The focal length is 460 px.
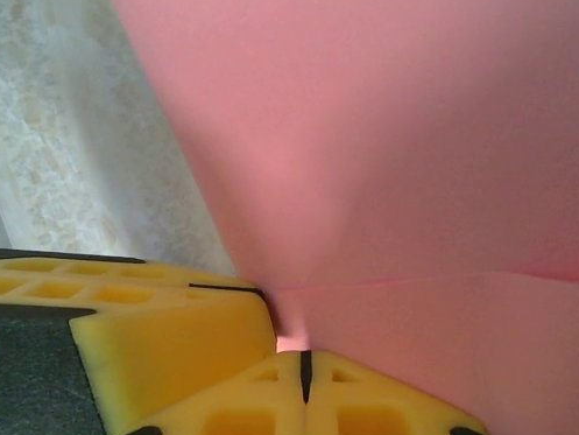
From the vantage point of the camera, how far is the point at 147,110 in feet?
0.391

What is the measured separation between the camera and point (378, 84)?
0.195ft

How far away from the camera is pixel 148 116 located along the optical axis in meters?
0.120

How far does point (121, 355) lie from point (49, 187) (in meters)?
0.202

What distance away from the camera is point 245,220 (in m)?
0.099

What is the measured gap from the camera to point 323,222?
0.259ft

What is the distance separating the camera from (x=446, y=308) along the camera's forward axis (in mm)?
63

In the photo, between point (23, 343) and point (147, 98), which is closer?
point (23, 343)

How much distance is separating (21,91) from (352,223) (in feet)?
0.706

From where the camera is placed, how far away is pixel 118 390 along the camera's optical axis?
0.073m

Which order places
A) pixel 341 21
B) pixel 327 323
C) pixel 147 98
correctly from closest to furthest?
pixel 341 21
pixel 327 323
pixel 147 98

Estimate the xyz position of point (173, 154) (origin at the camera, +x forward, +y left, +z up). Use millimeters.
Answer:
(116, 29, 16)

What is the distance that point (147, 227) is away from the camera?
0.149 metres

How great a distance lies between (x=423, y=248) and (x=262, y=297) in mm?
46

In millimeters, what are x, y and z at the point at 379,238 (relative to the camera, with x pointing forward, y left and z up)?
(70, -14, -3)

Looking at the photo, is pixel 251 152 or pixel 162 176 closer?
pixel 251 152

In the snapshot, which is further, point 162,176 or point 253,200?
point 162,176

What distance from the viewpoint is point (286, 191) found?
8.4 centimetres

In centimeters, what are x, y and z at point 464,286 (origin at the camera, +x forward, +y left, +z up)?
(6.0, -2.3, -0.9)

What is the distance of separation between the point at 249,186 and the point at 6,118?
0.824ft

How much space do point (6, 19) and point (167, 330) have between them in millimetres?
190

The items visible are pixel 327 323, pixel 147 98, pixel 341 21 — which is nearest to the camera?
pixel 341 21

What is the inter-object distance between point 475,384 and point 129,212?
12.6 cm
